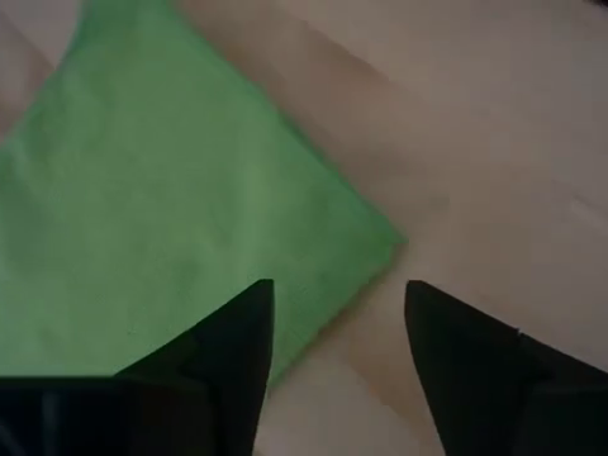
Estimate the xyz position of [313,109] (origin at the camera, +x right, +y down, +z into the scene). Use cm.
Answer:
(0.4, -5.0, 17.3)

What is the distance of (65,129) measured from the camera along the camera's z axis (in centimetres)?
22.9

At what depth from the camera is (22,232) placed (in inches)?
8.90

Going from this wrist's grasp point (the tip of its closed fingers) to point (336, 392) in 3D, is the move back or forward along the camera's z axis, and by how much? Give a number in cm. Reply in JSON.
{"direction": "forward", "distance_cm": 3.8}

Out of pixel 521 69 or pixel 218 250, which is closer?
pixel 521 69

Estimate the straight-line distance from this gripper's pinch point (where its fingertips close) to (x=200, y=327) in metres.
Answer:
0.05

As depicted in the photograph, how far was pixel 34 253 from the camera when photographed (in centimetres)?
21.9

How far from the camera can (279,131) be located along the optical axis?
17.6cm

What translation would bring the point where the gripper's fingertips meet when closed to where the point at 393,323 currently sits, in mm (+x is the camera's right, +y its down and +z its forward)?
(20, 14, 35)

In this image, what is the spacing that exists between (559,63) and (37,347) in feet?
0.85

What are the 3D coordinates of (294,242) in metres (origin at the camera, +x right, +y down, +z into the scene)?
(-0.004, 0.006, 0.164)

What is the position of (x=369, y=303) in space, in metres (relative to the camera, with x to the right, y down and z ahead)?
(0.024, 0.028, 0.149)

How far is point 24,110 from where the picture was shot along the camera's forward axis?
0.25 meters

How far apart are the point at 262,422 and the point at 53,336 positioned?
0.12 meters

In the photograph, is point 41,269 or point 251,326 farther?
point 41,269

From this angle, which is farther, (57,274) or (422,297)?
(57,274)

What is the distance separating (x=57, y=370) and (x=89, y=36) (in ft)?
0.60

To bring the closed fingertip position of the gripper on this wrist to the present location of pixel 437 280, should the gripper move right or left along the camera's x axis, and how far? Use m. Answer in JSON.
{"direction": "right", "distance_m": 0.035}

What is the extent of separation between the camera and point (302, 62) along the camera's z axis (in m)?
0.18

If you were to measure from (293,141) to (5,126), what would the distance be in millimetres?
194

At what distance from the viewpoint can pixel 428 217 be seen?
14.7 cm

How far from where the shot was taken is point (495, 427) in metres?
0.07

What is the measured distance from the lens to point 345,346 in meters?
0.15

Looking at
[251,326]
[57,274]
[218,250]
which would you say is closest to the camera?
[251,326]

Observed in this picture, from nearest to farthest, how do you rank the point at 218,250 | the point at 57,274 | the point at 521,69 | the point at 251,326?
the point at 251,326 → the point at 521,69 → the point at 218,250 → the point at 57,274

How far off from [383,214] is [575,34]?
9.1cm

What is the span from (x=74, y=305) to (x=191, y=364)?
172 mm
